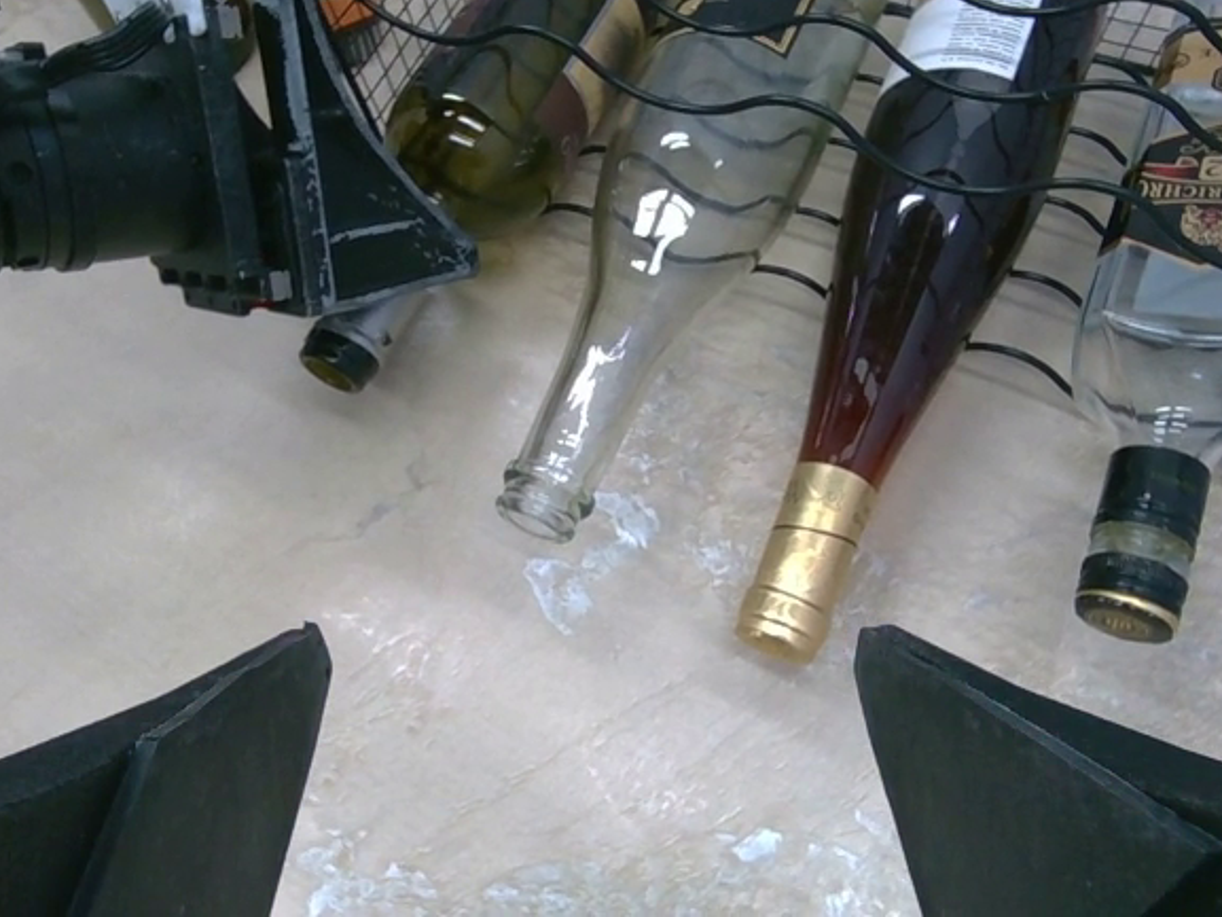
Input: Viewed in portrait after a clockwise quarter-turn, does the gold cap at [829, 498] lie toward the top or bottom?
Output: bottom
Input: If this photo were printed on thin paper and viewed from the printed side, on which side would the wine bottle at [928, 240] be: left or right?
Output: right
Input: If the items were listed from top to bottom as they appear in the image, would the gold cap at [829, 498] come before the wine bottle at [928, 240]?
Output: no
